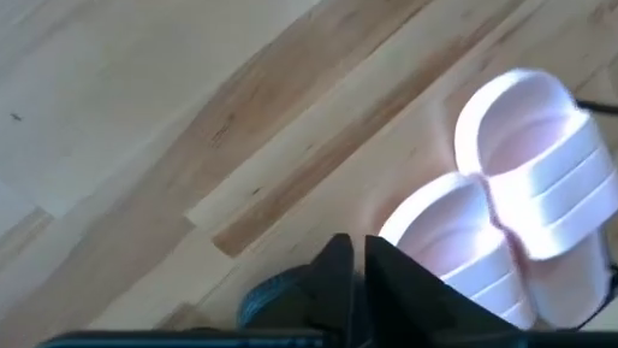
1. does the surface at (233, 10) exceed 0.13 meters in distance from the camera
yes
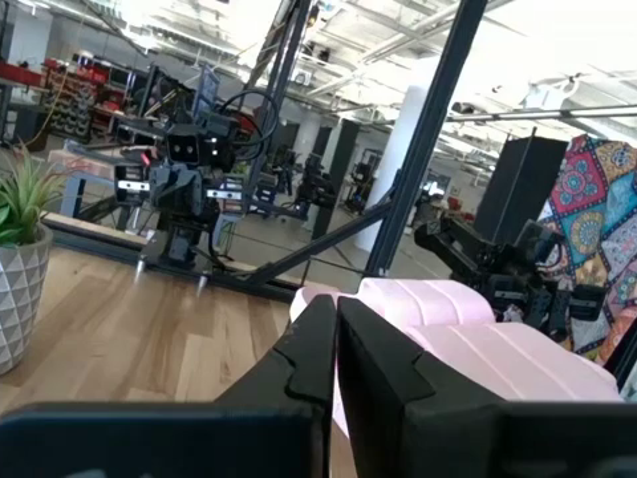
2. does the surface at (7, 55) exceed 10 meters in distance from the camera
no
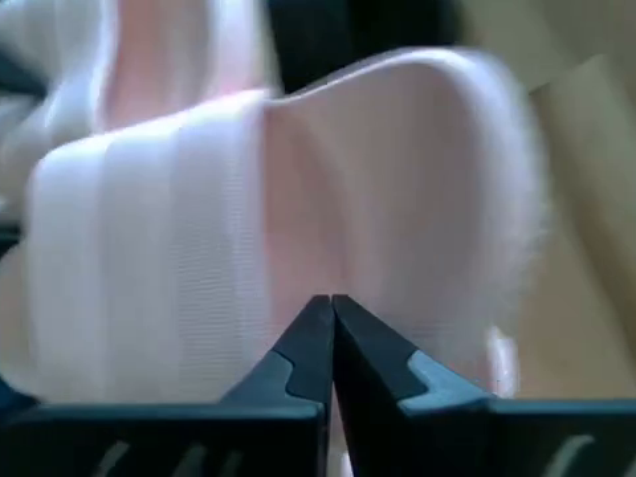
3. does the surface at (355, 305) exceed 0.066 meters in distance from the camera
yes
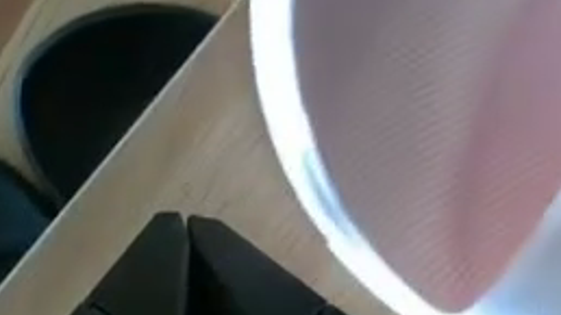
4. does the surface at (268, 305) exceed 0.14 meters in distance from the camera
no
